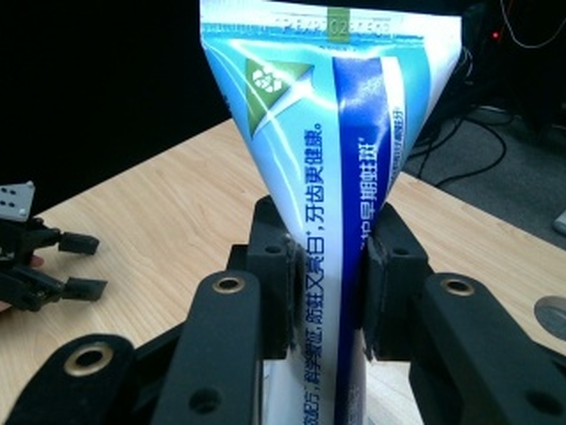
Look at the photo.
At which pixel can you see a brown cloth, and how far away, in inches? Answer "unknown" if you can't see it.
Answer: unknown
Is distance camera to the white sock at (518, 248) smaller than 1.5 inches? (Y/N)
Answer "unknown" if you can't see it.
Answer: unknown
Taking depth into account, what's the distance between the surface at (41, 303) and the surface at (382, 131), in inches? A rough figure will do.
Answer: Approx. 15 inches
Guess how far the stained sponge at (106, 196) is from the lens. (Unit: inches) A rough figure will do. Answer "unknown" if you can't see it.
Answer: unknown
how far between the surface at (335, 73) and the surface at (101, 140)
(Unit: inches) A rough figure will do.
Answer: Approx. 33 inches
